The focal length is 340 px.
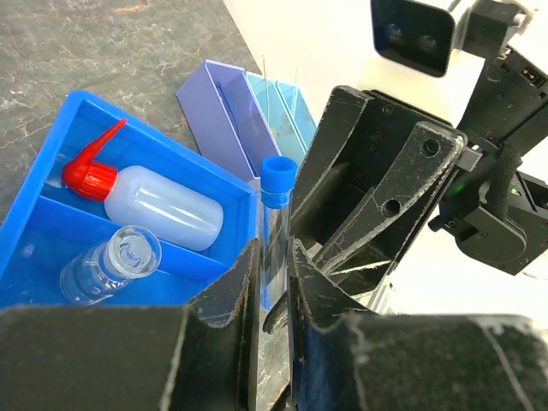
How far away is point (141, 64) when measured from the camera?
1.446ft

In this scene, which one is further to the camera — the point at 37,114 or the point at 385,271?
the point at 37,114

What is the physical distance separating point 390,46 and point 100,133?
248 mm

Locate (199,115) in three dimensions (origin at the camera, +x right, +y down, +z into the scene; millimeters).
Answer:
(-106, -122, 445)

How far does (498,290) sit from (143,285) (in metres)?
0.626

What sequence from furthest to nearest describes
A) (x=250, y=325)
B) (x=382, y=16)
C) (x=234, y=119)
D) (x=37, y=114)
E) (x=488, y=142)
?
1. (x=234, y=119)
2. (x=37, y=114)
3. (x=488, y=142)
4. (x=382, y=16)
5. (x=250, y=325)

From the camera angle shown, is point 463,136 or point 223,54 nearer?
point 463,136

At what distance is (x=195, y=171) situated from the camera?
336mm

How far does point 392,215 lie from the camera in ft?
0.518

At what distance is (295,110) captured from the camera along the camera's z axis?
594mm

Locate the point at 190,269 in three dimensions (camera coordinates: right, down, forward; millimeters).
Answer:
(-87, 62, 332)

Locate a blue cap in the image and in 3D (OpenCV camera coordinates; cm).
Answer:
[276,205], at (-0.1, 0.0, 12.1)

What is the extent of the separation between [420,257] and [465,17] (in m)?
0.603

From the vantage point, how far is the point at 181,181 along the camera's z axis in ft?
1.132

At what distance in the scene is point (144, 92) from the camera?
1.395ft

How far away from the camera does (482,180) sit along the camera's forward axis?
234mm

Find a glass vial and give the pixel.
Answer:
(112, 261)

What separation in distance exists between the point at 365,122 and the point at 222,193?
216 millimetres

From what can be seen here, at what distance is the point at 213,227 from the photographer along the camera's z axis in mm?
345
